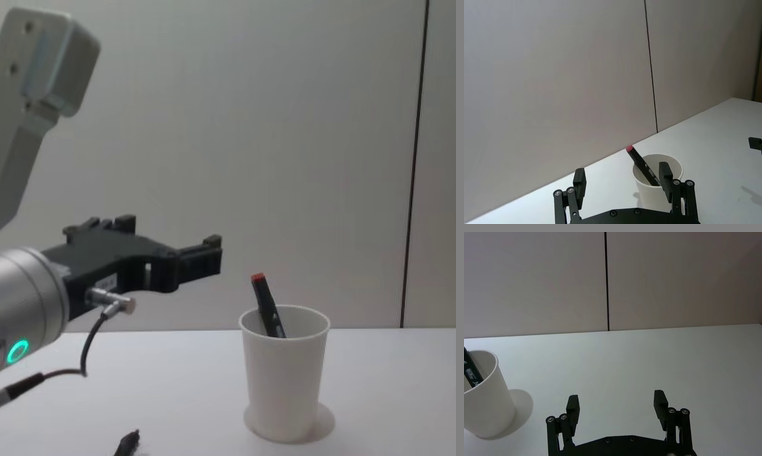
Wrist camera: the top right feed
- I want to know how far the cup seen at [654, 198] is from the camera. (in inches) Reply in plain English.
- In this image, the depth of the cup seen at [654, 198] is roughly 11.0in.
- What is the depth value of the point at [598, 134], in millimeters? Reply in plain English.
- The distance between the lens and the point at [598, 134] is 509mm.
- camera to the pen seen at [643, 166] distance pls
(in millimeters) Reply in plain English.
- In camera coordinates, the pen seen at [643, 166] has a depth of 318mm.
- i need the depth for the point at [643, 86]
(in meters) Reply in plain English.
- In camera coordinates, the point at [643, 86] has a depth of 0.550m.
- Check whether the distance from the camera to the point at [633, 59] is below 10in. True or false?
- false
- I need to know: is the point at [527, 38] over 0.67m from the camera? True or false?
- false
